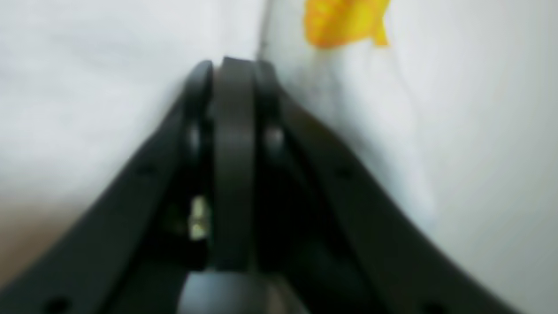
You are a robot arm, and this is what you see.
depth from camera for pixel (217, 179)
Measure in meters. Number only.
0.091

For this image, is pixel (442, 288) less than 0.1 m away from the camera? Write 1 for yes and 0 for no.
1

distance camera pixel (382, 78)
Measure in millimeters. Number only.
111

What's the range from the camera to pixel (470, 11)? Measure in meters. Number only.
0.126

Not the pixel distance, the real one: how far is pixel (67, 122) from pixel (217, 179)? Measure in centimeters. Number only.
4.6

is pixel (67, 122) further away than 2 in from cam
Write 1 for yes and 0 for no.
1

